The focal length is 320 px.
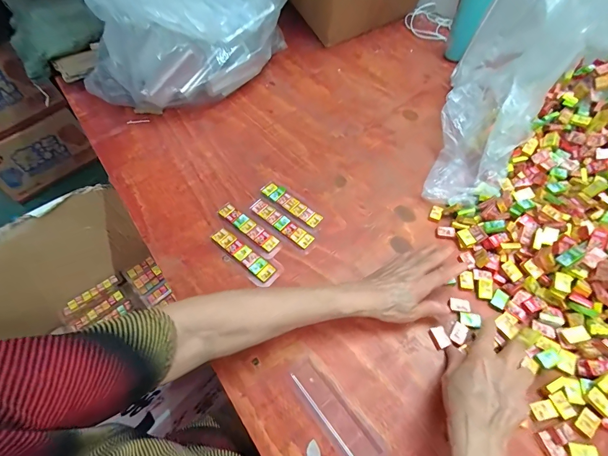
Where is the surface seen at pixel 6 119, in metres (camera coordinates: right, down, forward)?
(-1.227, -0.447, 1.301)

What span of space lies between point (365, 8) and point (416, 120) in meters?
0.339

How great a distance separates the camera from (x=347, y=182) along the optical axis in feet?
1.828

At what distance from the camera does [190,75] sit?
63.5 centimetres

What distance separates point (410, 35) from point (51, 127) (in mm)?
1508

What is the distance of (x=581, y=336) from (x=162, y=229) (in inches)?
23.53

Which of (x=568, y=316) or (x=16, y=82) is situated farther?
(x=16, y=82)

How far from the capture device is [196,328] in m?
0.313

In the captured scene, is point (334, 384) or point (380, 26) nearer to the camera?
point (334, 384)

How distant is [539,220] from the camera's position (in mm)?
451

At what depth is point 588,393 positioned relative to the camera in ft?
1.142

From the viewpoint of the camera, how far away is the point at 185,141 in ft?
2.083

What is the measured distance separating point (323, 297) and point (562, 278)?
315 millimetres

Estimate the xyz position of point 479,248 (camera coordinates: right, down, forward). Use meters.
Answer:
(0.255, 0.030, 0.458)

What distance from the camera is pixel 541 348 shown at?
14.86 inches

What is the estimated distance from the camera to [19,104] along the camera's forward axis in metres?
1.295

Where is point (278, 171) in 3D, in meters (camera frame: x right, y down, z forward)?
(-0.047, -0.104, 0.579)

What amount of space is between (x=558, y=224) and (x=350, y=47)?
0.630 metres

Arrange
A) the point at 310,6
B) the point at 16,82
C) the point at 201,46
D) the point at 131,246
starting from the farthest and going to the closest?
1. the point at 16,82
2. the point at 131,246
3. the point at 310,6
4. the point at 201,46

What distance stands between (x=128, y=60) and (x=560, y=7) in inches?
30.52

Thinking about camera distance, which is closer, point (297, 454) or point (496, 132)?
point (297, 454)

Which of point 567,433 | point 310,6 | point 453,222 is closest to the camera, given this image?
point 567,433

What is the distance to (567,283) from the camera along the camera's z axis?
1.328ft
